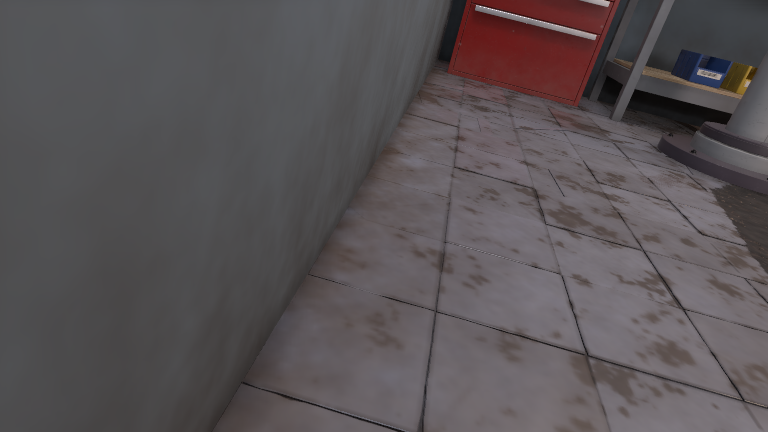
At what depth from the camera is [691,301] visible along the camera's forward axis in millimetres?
809

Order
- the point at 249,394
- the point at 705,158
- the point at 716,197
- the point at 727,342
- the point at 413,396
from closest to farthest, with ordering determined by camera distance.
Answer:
the point at 249,394 < the point at 413,396 < the point at 727,342 < the point at 716,197 < the point at 705,158

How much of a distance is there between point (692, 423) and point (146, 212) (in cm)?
61.5

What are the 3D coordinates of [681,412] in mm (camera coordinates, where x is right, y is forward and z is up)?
(347, 560, -229)

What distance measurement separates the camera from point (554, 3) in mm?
2258

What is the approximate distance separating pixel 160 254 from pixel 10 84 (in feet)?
0.393

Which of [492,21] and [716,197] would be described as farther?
[492,21]

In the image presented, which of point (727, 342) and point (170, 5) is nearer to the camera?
point (170, 5)

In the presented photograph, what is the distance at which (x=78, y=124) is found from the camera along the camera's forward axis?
0.159 m

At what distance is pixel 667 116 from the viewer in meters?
2.801

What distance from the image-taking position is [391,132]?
125.0 centimetres

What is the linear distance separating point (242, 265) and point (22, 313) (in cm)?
20.7

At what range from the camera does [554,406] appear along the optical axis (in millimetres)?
519

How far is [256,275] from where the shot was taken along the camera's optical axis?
0.407 m

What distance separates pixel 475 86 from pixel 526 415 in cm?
199.9

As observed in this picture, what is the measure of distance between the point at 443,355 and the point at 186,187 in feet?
1.289

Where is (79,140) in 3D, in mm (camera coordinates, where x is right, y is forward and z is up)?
(-102, 161, 25)

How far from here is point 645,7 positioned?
259.9cm

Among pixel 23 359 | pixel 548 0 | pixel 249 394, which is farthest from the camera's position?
pixel 548 0

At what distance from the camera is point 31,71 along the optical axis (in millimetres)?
136

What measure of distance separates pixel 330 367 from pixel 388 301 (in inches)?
5.72

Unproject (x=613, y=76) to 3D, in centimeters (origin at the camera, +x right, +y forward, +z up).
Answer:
(118.1, 247.0, 71.8)

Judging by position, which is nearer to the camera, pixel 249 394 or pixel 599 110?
pixel 249 394
